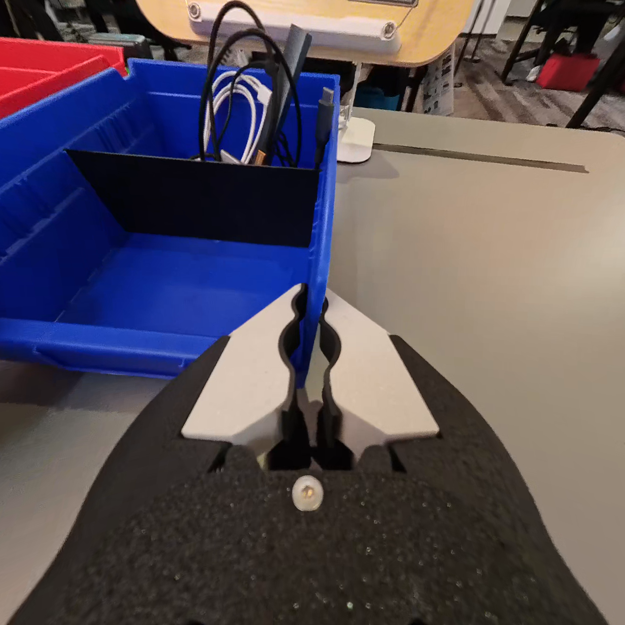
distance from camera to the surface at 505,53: 392 cm
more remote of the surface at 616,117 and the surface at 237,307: The surface at 616,117
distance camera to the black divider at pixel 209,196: 22 cm
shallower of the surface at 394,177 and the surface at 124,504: The surface at 124,504
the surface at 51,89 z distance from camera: 22 cm
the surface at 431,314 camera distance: 22 cm
